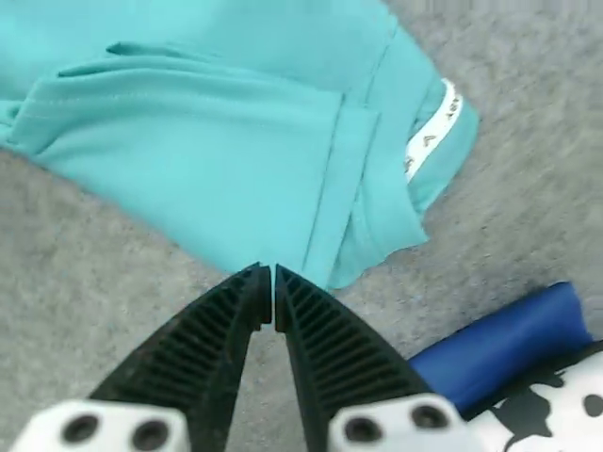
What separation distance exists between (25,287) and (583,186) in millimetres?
268

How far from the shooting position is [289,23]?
163 millimetres

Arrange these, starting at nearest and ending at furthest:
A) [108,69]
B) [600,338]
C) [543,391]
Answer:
1. [108,69]
2. [543,391]
3. [600,338]

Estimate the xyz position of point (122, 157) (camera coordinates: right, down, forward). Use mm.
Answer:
(-70, -26, 174)

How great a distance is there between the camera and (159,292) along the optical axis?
0.209 m

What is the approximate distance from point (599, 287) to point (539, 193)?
0.224 ft

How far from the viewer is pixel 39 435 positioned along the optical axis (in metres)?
0.070

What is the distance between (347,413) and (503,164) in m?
0.159

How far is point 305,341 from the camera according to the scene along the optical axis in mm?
100

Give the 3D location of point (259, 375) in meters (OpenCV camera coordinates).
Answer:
(-0.019, 0.083, 0.230)

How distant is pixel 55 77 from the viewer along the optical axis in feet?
0.522

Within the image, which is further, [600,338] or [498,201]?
[600,338]

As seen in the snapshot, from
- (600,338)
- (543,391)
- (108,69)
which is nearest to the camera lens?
(108,69)

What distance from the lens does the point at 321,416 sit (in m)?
0.080

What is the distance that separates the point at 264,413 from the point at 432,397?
18.2cm

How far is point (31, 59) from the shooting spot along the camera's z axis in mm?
164

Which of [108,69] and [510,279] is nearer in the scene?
[108,69]

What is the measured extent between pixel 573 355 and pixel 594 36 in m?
0.146

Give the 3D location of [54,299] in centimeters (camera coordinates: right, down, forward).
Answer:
(-11.6, 3.8, 20.7)

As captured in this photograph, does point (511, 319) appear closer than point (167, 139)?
No

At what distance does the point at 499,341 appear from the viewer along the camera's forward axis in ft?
0.684

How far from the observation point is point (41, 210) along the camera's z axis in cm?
19.0
